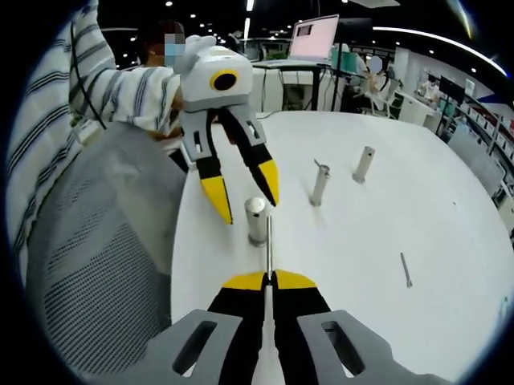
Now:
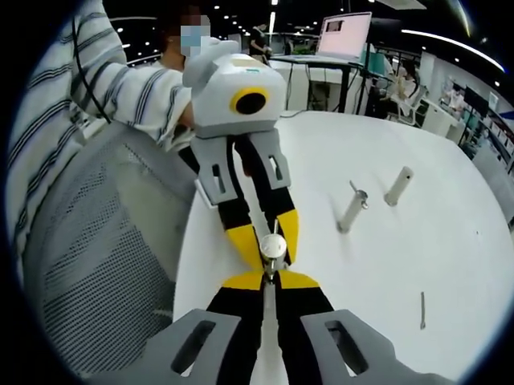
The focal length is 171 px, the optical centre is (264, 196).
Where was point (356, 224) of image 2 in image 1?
[324, 195]
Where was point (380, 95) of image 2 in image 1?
[354, 92]
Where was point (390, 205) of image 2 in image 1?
[359, 182]
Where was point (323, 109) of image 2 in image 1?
[297, 110]
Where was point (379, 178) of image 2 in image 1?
[347, 162]
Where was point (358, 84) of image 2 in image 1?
[329, 83]
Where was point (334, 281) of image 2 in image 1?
[312, 245]
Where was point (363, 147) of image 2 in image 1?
[332, 138]
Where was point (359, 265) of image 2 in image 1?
[333, 230]
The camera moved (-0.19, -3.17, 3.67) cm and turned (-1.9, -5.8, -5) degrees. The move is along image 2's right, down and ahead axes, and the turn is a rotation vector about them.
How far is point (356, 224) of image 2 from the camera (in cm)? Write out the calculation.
Match in image 1: (324, 195)
Lens distortion: too large to triangulate
Depth ~ 19.8 cm
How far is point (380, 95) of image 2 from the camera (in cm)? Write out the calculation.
Match in image 1: (354, 92)
Lens distortion: too large to triangulate
Depth ~ 153.5 cm
